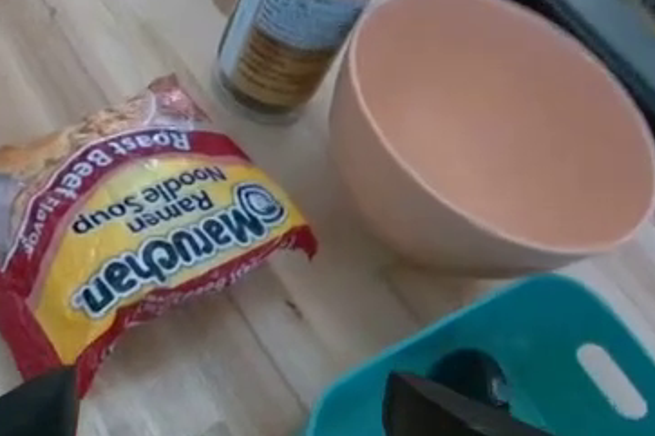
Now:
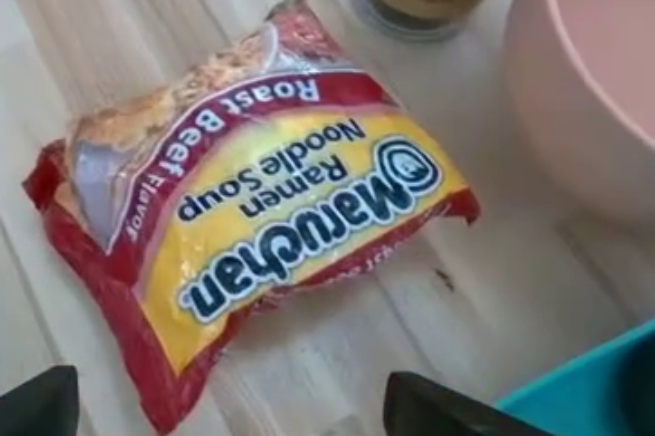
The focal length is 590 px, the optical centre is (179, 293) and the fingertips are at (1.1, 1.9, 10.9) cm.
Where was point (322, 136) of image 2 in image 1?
[193, 175]
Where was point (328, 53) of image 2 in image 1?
[196, 117]
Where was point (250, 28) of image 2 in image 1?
[130, 95]
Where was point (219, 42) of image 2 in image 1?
[102, 105]
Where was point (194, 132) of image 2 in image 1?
[86, 166]
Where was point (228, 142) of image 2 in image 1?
[115, 175]
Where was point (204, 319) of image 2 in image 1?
[94, 315]
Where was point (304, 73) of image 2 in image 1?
[178, 128]
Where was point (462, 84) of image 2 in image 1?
[301, 158]
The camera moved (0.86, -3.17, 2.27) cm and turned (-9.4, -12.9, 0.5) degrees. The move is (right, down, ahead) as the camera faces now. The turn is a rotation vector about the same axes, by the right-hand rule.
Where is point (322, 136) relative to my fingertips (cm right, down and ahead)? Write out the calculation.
In image 1: (193, 175)
Lens distortion: small
Corrected for the turn = (193, 175) rotated by (9.4, 12.9, -0.5) degrees = (332, 63)
Disparity in y = 63 - 136 = -73 px
Pixels from centre = 63 - 293 = -230 px
Depth = (focal length * move down - pixels from centre * move ahead) / disparity = (590 * (-3.17) - (-230) * 2.27) / (-73) = (-1870.3 - (-522.1)) / (-73) = -1348.2 / (-73) = 18.5 cm
Right of the camera = (x - centre x) * depth / focal length = (322 - 179) * 18.5 / 590 = 4.5 cm
Down from the camera = (y - centre y) * depth / focal length = (136 - 293) * 18.5 / 590 = -4.9 cm
From the fingertips = (right, down, depth) - fingertips = (4.5, -4.9, 18.5) - (1.1, 1.9, 10.9) = (3.4, -6.8, 7.6) cm
Between the fingers? no
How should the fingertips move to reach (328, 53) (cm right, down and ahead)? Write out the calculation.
In image 1: (196, 117)
Lens distortion: small
Corrected for the turn = (196, 117) rotated by (9.4, 12.9, -0.5) degrees = (336, -4)
Disparity in y = -4 - 53 = -57 px
Pixels from centre = -4 - 293 = -297 px
Depth = (focal length * move down - pixels from centre * move ahead) / disparity = (590 * (-3.17) - (-297) * 2.27) / (-57) = (-1870.3 - (-674.19)) / (-57) = -1196.11 / (-57) = 21.0 cm
Right of the camera = (x - centre x) * depth / focal length = (328 - 179) * 21.0 / 590 = 5.3 cm
Down from the camera = (y - centre y) * depth / focal length = (53 - 293) * 21.0 / 590 = -8.5 cm
From the fingertips = (right, down, depth) - fingertips = (5.3, -8.5, 21.0) - (1.1, 1.9, 10.9) = (4.2, -10.4, 10.1) cm
Between the fingers? no
